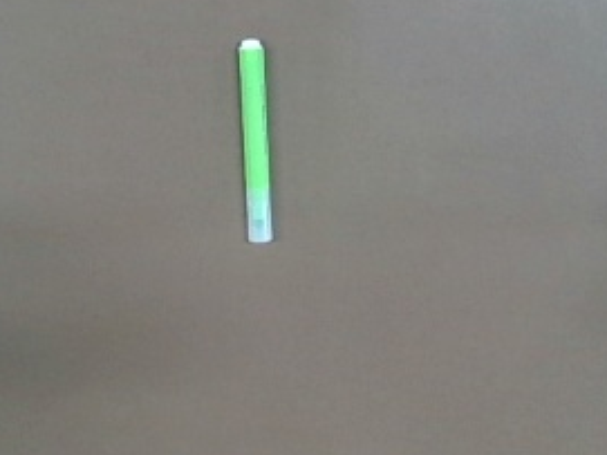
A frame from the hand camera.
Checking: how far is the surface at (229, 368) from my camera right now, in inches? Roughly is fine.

Approximately 24 in.

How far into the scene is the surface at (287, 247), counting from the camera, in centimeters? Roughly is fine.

Looks like 59 cm.

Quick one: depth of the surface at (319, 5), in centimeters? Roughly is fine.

Estimated at 56 cm.

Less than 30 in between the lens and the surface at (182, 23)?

yes

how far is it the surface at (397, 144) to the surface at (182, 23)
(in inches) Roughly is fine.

My estimate is 6 in.

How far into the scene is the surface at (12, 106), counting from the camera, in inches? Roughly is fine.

It's about 22 in away.

